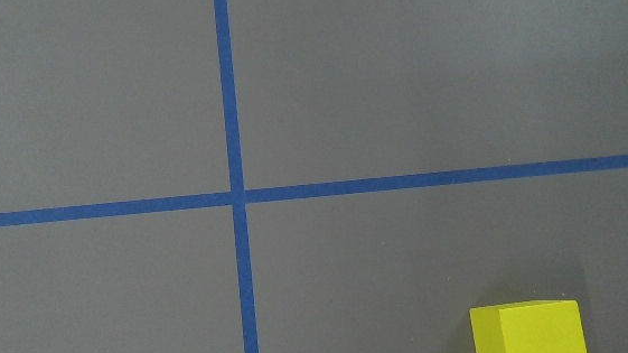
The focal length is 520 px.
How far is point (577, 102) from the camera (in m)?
0.393
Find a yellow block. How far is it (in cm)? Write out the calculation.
Position in the image: (530, 342)
Endpoints: (476, 351), (582, 337)
Span in the image = √((582 − 476)² + (351 − 337)²) = 107 px
Actual span ≈ 6.7 cm
Depth = focal length × actual span ÷ span in the image = 520 × 6.7 ÷ 107 = 32.6 cm
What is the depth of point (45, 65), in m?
0.398
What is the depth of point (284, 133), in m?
0.391
